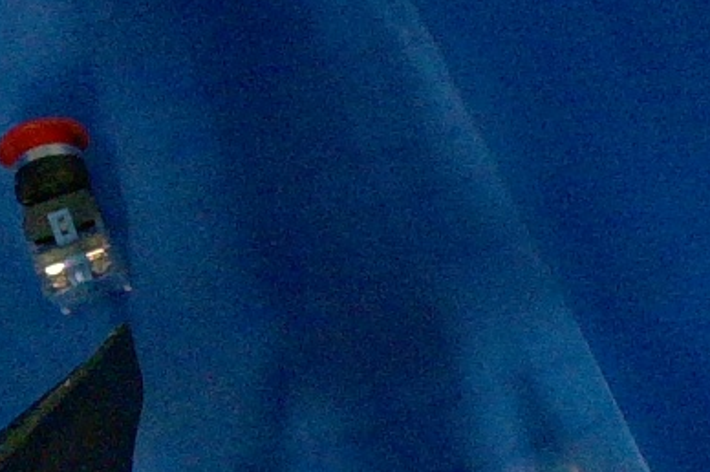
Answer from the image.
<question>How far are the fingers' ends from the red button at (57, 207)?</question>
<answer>roughly 0.245m</answer>
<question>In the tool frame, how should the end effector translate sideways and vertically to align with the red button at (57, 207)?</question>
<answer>0.138m to the left, 0.083m down</answer>
